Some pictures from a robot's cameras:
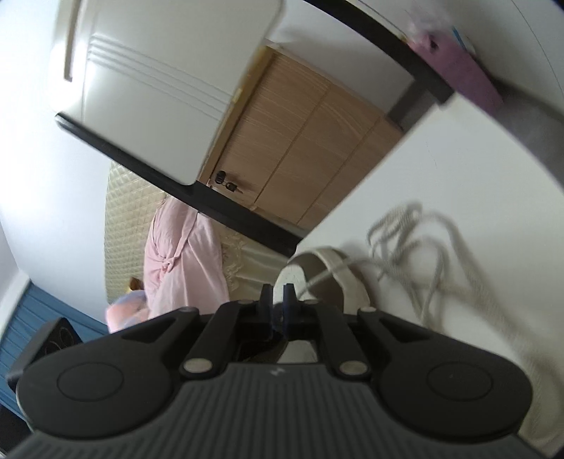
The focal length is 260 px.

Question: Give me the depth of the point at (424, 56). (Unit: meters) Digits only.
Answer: 0.468

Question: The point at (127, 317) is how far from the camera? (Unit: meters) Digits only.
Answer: 1.127

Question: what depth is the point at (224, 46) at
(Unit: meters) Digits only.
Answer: 0.227

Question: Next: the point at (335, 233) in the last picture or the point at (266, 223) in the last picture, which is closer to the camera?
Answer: point at (335, 233) in the last picture

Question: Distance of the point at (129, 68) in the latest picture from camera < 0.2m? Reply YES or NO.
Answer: NO

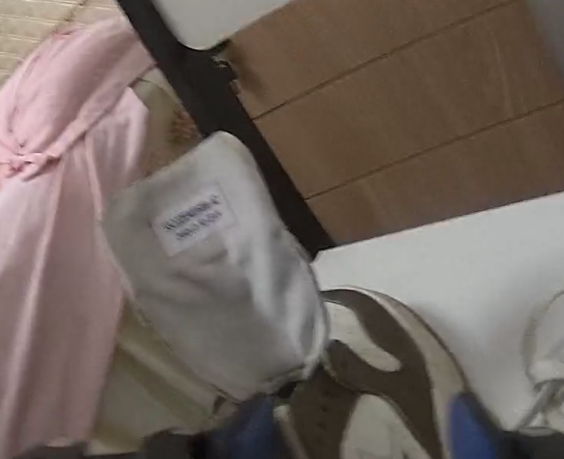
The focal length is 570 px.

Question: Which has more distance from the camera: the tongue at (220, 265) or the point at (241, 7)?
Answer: point at (241, 7)

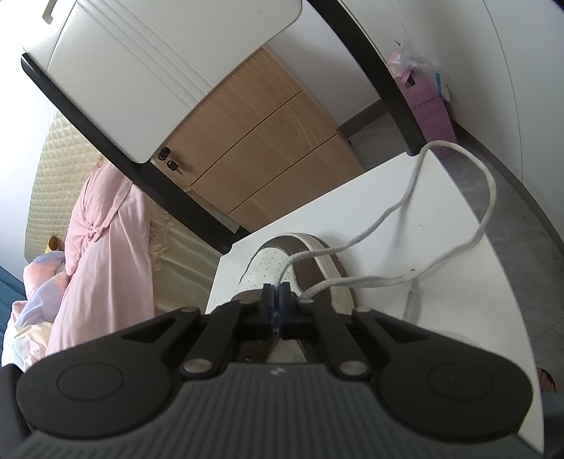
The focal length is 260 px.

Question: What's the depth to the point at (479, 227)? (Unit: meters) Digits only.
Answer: 0.163

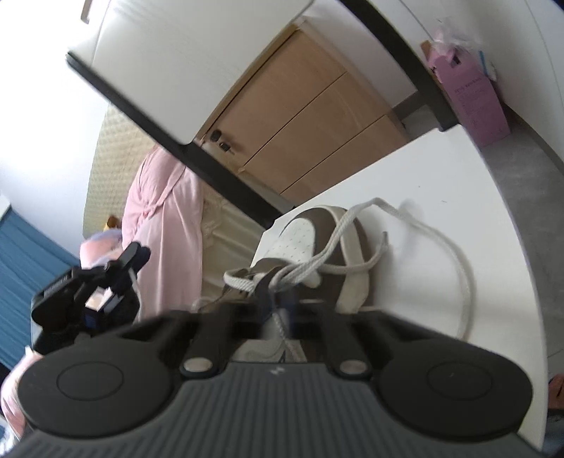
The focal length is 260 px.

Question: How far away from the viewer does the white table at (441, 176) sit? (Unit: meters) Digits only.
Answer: 0.202

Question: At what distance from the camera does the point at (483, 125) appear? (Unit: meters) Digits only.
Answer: 0.523

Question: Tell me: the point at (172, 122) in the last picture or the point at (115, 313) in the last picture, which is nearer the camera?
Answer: point at (115, 313) in the last picture

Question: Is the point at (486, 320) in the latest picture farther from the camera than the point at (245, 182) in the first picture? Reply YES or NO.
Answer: NO

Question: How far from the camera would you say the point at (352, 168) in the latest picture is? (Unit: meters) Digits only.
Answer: 0.706

